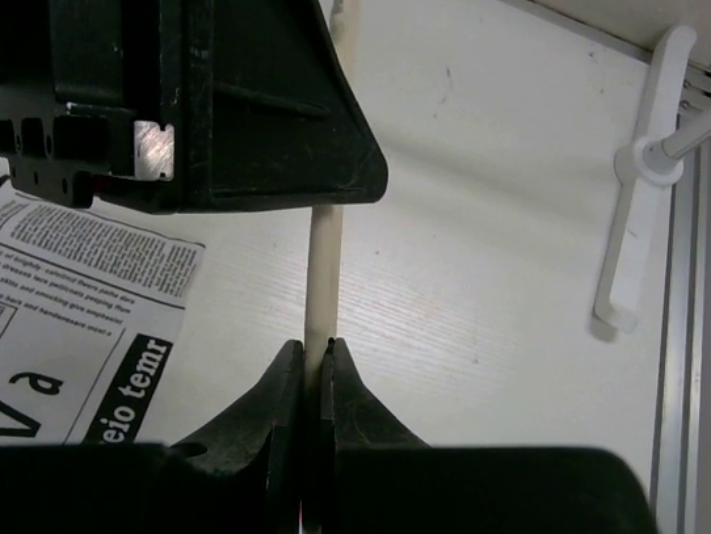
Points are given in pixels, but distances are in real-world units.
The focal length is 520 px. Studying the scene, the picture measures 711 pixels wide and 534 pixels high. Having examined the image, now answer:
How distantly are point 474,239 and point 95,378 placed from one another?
1.077 feet

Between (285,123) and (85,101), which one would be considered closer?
(85,101)

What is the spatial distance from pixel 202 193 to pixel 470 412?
0.374m

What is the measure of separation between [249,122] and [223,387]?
0.983 ft

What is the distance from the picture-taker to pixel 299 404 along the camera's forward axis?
0.307 feet

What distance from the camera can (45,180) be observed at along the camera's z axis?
0.104 m

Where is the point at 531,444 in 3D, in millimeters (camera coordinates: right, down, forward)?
(152, 153, 447)

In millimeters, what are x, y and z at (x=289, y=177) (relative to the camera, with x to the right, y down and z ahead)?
(-17, -22, 130)

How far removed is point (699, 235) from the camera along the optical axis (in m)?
0.567

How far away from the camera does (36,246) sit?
0.352 m

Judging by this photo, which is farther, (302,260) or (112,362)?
(302,260)

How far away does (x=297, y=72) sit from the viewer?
127 millimetres

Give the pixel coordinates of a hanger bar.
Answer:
[323,260]

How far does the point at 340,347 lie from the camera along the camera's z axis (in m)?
0.135

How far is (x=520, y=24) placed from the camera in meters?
0.568

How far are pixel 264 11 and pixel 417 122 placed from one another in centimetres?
39.4

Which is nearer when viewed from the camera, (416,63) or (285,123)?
(285,123)

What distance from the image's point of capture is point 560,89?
0.554 meters
